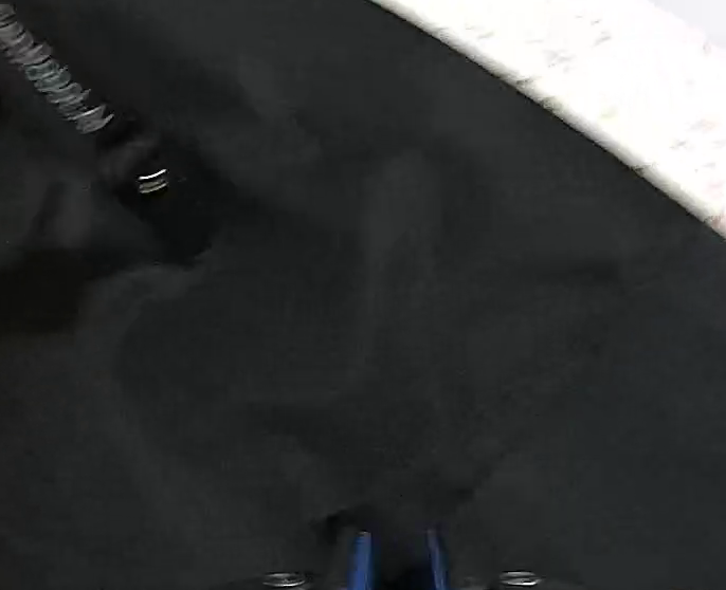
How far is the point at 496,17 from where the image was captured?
0.445 meters

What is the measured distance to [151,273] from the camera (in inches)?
7.91

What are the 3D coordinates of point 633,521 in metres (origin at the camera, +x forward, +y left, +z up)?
(0.167, -0.061, -0.050)

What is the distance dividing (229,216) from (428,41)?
0.549ft

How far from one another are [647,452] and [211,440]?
10.4cm

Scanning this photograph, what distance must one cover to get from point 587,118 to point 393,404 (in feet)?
0.870

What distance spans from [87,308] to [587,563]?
0.129 metres

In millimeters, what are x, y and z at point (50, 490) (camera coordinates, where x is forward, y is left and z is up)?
(135, 58, -35)

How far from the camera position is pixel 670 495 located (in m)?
0.175

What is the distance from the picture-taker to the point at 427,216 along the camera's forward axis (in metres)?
0.249

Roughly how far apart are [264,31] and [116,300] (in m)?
0.160

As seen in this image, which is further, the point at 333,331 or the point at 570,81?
the point at 570,81

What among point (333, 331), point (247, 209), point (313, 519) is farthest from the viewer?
point (247, 209)

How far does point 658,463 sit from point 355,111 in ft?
0.539

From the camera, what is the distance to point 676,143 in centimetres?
40.7

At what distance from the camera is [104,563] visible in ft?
0.423

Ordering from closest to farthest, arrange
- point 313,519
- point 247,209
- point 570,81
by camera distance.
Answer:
point 313,519 → point 247,209 → point 570,81

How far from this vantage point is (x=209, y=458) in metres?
0.150

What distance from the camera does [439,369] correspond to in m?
0.181

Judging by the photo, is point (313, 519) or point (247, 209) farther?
point (247, 209)

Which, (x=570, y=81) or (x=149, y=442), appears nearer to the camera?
(x=149, y=442)

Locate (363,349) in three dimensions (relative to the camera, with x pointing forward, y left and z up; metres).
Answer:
(0.178, 0.000, -0.012)

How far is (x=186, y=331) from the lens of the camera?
0.176 meters
